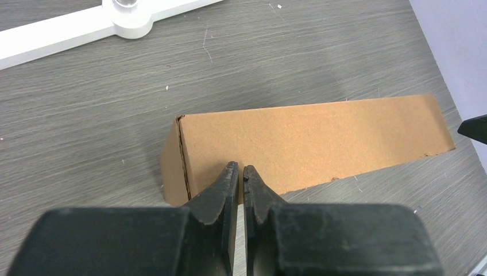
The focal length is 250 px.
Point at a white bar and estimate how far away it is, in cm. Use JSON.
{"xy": [31, 41], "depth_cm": 27.1}
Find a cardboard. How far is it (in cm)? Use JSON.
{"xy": [310, 145], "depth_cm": 17.8}
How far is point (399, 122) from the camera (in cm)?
22.0
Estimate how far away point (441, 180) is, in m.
0.512
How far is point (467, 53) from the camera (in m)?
0.553
